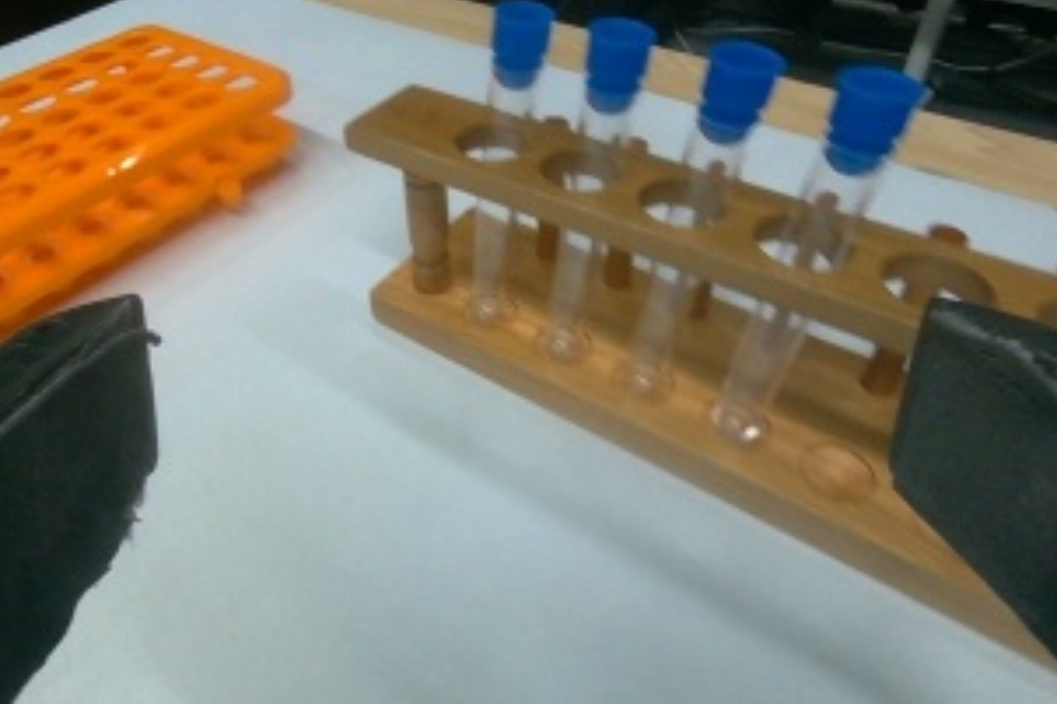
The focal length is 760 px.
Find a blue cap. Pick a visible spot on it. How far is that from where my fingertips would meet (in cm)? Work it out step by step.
Where the fingertips would meet: at (503, 327), depth ~ 11.2 cm
Blue cap: at (523, 19), depth ~ 20.4 cm
Ahead = object depth - fingertip depth = 20.4 - 11.2 = 9.2 cm
Right of the fingertips ~ 1.3 cm
Down from the fingertips ~ -7.7 cm
Straight-line distance = sqrt(ahead**2 + right**2 + down**2) = sqrt(9.2**2 + 1.3**2 + (-7.7)**2) = 12.1 cm
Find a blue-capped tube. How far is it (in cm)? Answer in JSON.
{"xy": [880, 96], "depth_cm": 15.4}
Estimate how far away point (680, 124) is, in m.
0.391
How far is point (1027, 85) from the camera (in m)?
1.629
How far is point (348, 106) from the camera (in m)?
0.429
